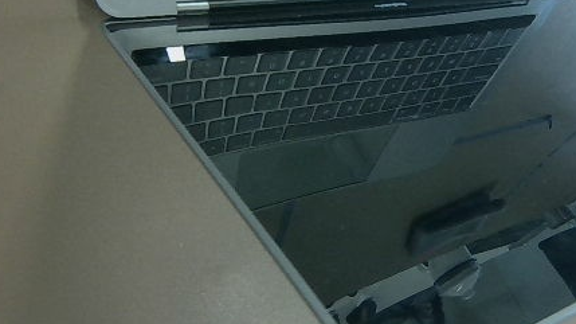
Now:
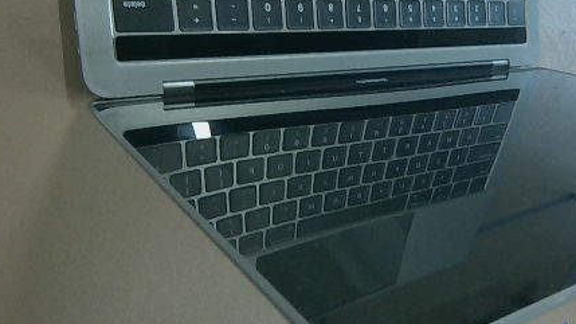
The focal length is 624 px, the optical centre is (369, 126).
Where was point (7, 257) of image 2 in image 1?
[26, 181]
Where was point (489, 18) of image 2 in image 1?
out of view
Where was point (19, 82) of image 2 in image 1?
[29, 1]
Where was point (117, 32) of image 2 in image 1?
out of view
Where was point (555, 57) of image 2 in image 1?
out of view
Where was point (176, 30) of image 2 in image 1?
out of view
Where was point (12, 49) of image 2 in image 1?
out of view
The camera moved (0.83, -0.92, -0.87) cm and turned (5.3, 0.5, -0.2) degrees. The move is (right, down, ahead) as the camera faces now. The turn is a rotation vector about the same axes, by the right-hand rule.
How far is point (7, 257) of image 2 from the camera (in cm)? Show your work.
Same point in image 1: (26, 181)
Lens distortion: small
Corrected for the turn = (26, 181) rotated by (-5.3, -0.5, 0.2) degrees = (14, 239)
Parallax in y = 239 - 257 = -18 px
Pixels from centre = 239 - 126 = 113 px
Depth = (focal length * move down - pixels from centre * move ahead) / parallax = (624 * (-0.92) - 113 * (-0.87)) / (-18) = (-574.08 - (-98.31)) / (-18) = -475.77 / (-18) = 26.4 cm
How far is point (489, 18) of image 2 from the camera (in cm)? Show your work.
Same point in image 1: out of view, so can't triangulate
Estimated depth ≈ 41.4 cm
